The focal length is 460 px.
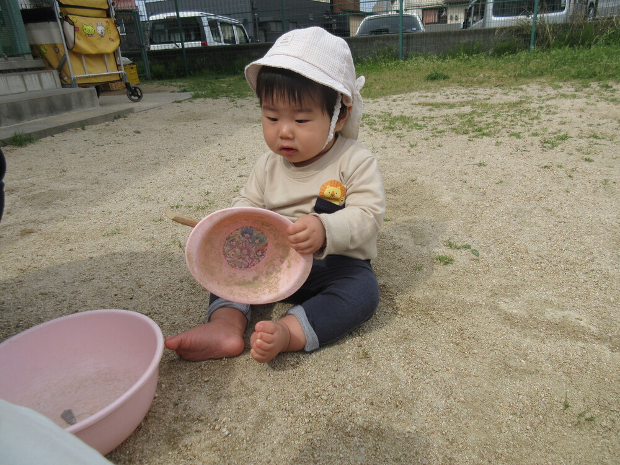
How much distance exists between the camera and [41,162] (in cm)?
372

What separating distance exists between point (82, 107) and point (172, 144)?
2554 mm

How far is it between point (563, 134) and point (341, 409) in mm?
3312

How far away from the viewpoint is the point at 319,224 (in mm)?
1412

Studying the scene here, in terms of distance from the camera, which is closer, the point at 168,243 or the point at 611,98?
the point at 168,243

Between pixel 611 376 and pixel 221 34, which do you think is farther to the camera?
pixel 221 34

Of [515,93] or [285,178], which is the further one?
[515,93]

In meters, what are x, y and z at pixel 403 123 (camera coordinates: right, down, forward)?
(0.92, -1.08, 4.59)

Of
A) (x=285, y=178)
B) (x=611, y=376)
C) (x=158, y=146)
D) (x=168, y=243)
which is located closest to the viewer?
(x=611, y=376)

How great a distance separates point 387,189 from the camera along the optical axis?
9.32 ft

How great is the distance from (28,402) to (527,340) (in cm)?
149

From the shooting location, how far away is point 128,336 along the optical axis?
4.60ft

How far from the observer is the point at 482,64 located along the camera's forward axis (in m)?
8.23

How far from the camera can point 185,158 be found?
376 cm

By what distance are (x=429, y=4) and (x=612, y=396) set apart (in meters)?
10.5

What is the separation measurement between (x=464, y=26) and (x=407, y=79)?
136 inches

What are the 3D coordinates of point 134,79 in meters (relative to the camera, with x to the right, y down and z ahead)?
(-2.95, -2.56, 7.79)

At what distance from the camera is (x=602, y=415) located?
1163mm

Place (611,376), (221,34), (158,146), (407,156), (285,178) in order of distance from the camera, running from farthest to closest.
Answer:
(221,34)
(158,146)
(407,156)
(285,178)
(611,376)

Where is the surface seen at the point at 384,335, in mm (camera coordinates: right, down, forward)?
(245, 339, 1526)

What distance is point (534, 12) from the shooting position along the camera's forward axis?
351 inches

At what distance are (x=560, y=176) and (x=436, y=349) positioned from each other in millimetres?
1921

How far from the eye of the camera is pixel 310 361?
4.68 ft
